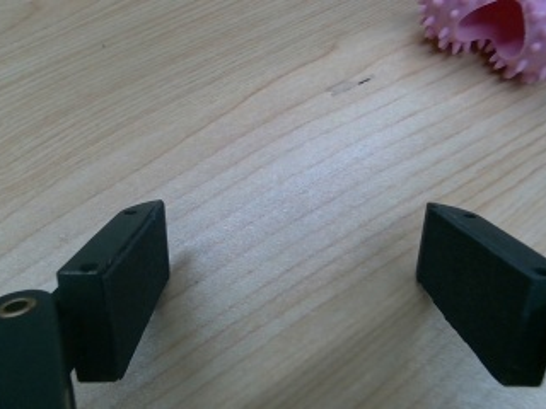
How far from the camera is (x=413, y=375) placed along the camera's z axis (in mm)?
99

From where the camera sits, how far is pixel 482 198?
122mm

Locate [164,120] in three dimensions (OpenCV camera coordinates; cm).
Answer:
(-3.9, -3.1, 13.3)

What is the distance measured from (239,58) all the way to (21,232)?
0.329 ft

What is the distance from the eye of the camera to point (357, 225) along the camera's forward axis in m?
0.117

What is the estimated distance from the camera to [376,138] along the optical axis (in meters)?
0.132

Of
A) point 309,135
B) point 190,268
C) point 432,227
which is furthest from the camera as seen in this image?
point 309,135

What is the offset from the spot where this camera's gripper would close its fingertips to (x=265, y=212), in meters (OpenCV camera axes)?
(-0.007, -0.005, 0.005)

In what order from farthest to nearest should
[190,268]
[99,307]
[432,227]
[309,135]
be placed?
[309,135] > [190,268] > [432,227] > [99,307]

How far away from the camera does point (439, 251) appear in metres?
0.086

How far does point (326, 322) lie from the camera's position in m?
0.105

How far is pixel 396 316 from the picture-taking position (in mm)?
105

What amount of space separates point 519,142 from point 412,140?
3.8 centimetres

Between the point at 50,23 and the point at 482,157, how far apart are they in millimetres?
180

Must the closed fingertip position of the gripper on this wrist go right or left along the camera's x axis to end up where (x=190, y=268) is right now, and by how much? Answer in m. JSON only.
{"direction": "left", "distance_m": 0.030}

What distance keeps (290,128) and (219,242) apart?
0.161 feet

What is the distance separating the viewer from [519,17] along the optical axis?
0.431 feet

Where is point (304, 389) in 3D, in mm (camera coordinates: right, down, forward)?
(8, 49, 98)

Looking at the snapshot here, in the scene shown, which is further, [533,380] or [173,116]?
[173,116]

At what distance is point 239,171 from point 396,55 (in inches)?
3.23

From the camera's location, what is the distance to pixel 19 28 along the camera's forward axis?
0.153 meters

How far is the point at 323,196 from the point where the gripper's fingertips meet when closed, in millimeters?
17

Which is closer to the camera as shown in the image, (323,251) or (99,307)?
(99,307)

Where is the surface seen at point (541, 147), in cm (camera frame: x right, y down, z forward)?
(9.3, -2.0, 13.2)

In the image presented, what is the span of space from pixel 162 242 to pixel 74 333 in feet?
0.097

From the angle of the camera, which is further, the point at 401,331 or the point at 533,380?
the point at 401,331

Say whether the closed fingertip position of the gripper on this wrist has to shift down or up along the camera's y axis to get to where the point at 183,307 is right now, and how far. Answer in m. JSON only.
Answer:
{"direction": "down", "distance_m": 0.022}
